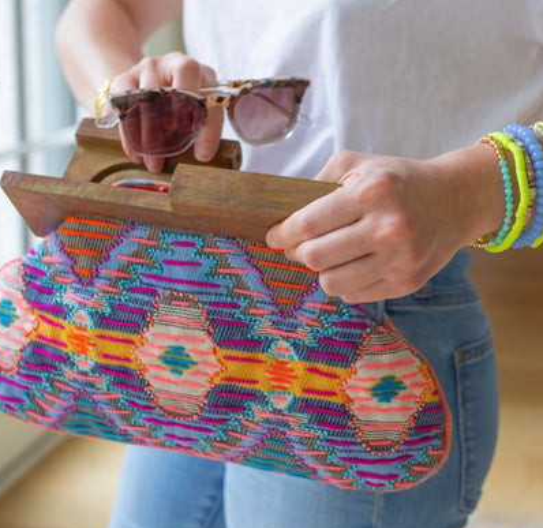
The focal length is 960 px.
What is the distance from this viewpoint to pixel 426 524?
0.82m

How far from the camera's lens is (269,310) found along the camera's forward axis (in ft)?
2.30

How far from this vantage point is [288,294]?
69 cm

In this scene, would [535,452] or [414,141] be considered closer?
[414,141]

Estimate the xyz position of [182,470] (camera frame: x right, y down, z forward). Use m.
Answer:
(-0.09, 0.21, 0.98)

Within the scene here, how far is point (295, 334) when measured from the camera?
70cm

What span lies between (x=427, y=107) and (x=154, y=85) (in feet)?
0.76

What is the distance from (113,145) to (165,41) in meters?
2.21

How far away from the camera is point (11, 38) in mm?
2295

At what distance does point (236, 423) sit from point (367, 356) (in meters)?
0.12

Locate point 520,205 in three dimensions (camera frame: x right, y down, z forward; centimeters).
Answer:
(17, -4, 66)

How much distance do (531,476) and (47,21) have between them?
1.71m

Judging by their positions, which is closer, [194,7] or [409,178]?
[409,178]

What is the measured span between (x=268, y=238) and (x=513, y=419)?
236 cm

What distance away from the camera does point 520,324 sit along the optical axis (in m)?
3.67

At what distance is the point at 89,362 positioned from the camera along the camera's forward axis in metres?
0.75

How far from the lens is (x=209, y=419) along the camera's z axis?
74cm

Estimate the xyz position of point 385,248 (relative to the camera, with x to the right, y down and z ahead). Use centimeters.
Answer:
(7, -1, 62)

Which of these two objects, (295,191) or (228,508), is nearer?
(295,191)

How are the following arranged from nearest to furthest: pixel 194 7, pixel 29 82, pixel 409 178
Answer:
pixel 409 178
pixel 194 7
pixel 29 82

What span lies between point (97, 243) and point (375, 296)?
21 cm

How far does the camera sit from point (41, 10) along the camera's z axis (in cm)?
242

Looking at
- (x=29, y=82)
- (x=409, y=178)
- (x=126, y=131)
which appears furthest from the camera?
(x=29, y=82)
